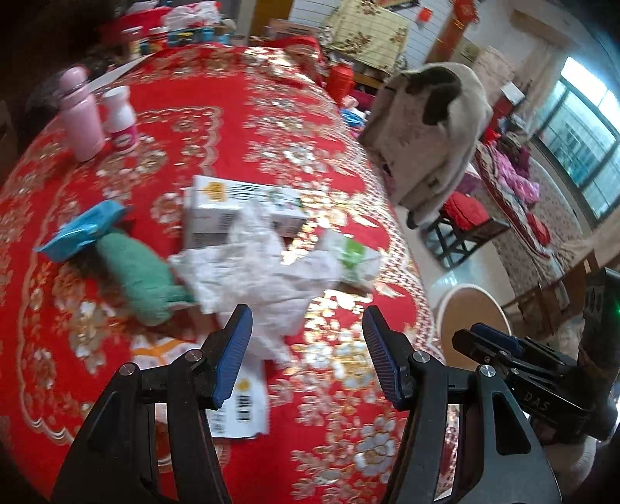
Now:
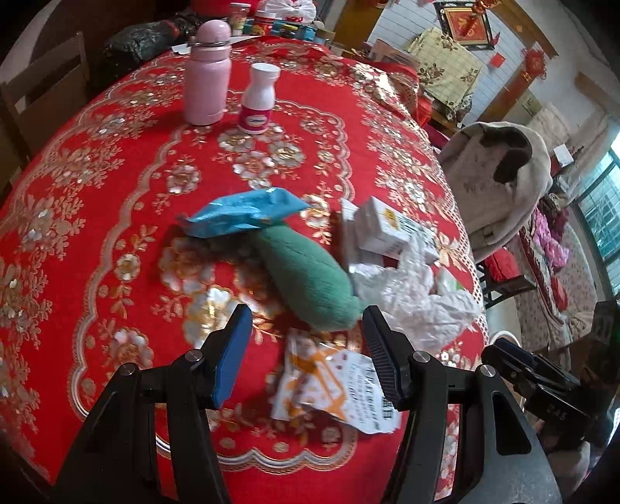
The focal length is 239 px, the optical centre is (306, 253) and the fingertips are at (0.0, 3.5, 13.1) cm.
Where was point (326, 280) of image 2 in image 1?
[133, 275]
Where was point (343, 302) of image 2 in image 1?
[146, 293]
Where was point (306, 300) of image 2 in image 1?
[126, 297]
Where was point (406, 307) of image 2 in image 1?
[239, 286]
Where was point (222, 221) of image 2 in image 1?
[67, 243]
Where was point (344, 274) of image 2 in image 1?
[161, 265]
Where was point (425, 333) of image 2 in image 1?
[263, 315]
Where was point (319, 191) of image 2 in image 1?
[174, 187]
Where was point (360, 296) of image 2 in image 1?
[185, 283]
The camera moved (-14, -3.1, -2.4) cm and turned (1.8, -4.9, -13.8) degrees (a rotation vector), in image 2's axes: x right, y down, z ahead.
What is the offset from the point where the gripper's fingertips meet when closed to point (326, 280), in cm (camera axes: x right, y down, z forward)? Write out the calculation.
Same point in image 1: (133, 275)
Lens distortion: too large to triangulate
Estimated depth ≈ 18.7 cm
Right of the camera = (x - centre x) · depth / focal length = (326 - 306) · 18.7 / 239 = 1.6 cm
Down from the camera = (y - centre y) · depth / focal length = (280 - 253) · 18.7 / 239 = 2.1 cm
From the fingertips = (right, down, depth) - fingertips = (1.6, 2.1, 18.7) - (0.0, 3.5, 13.1) = (1.6, -1.4, 5.6) cm
Between the fingers? no
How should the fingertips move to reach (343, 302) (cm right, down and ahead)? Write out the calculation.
Same point in image 1: (146, 293)
Lens distortion: too large to triangulate
Estimated depth ≈ 18.3 cm
Right of the camera = (x - centre x) · depth / focal length = (343 - 306) · 18.3 / 239 = 2.8 cm
Down from the camera = (y - centre y) · depth / focal length = (302 - 253) · 18.3 / 239 = 3.8 cm
From the fingertips = (right, down, depth) - fingertips = (2.8, 3.8, 18.3) - (0.0, 3.5, 13.1) = (2.8, 0.3, 5.2) cm
Between the fingers? no
